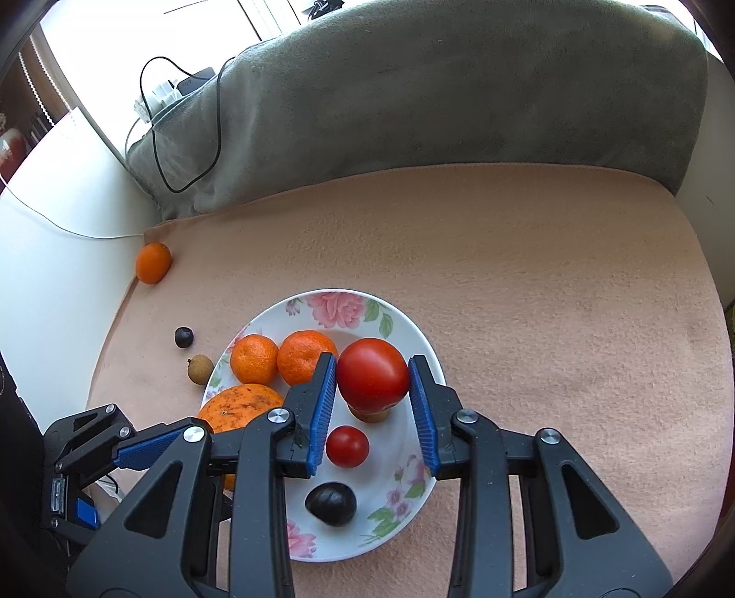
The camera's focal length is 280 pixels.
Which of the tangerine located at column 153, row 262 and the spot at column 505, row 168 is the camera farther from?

The tangerine located at column 153, row 262 is more distant.

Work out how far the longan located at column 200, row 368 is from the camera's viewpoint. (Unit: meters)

Roughly 0.220 meters from the viewpoint.

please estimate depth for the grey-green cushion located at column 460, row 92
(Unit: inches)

Approximately 7.3 inches.

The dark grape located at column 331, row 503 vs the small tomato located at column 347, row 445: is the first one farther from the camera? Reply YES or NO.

NO

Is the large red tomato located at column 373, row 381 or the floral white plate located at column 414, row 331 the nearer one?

Closer: the large red tomato

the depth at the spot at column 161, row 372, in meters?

The spot at column 161, row 372 sits about 0.266 meters away.

